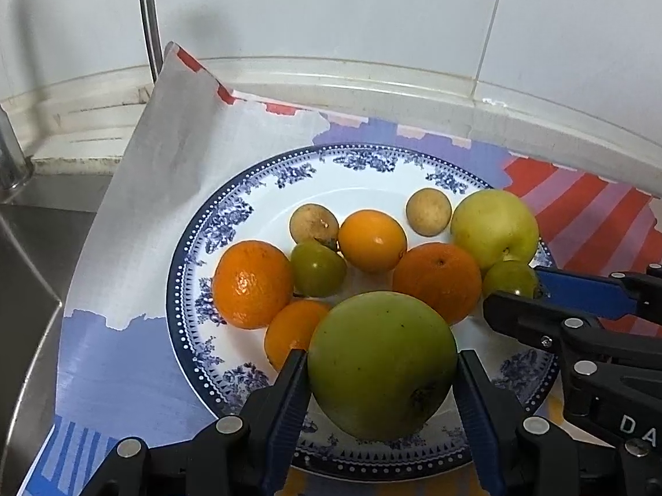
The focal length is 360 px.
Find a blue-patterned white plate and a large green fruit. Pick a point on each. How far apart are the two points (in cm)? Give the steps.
Blue-patterned white plate: pixel (223, 361), depth: about 14.2 cm
Large green fruit: pixel (381, 354), depth: about 9.5 cm
Offset in the image plane: about 7.2 cm
Depth offset = 14.2 - 9.5 = 4.7 cm
Total distance = sqrt(offset in the image plane^2 + depth offset^2) = sqrt(7.2^2 + 4.7^2) = 8.6 cm
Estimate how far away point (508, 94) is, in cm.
26.2
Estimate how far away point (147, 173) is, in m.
0.18
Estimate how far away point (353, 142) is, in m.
0.26
